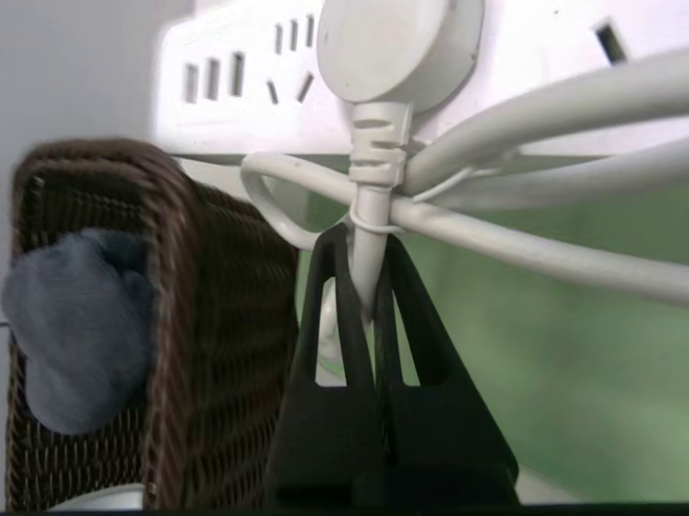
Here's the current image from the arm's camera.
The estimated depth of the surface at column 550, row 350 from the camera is 0.165 m.
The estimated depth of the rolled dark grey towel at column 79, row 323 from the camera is 0.191 m.
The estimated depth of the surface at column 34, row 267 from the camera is 0.194 m.
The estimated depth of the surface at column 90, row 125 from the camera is 0.301 m.
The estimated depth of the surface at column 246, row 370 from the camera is 0.210 m.
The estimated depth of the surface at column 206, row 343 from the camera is 0.177 m.
